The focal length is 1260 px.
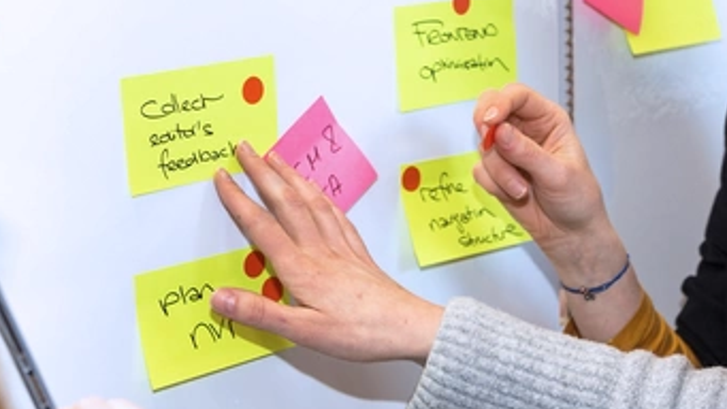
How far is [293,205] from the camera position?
1.02 meters

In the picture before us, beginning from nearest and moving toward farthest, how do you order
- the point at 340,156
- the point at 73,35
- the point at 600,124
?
the point at 73,35 → the point at 340,156 → the point at 600,124

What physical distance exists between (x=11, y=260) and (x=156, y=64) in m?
0.18

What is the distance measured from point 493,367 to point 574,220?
22 centimetres

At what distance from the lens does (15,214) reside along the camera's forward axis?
889 millimetres

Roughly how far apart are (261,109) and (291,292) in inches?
5.9

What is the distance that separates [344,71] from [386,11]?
65mm

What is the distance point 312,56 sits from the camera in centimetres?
103

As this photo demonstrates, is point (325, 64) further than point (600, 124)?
No

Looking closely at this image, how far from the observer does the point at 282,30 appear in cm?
100

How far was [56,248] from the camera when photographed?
3.00 feet

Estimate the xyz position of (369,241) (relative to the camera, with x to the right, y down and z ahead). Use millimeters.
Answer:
(6, 32, 1101)

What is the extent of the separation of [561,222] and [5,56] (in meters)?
0.54

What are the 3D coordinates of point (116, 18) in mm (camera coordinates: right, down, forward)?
(-178, -135, 913)

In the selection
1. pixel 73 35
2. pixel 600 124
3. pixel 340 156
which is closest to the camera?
pixel 73 35

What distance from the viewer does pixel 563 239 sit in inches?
46.4

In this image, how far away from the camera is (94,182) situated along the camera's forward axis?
925mm

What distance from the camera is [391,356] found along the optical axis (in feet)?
3.36

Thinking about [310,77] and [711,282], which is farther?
[711,282]

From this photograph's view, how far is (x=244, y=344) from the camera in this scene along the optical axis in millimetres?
1029

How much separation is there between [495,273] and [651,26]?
33cm

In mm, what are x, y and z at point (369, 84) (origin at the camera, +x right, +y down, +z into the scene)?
(6, -103, 1074)

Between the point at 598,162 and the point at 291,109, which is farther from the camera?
the point at 598,162
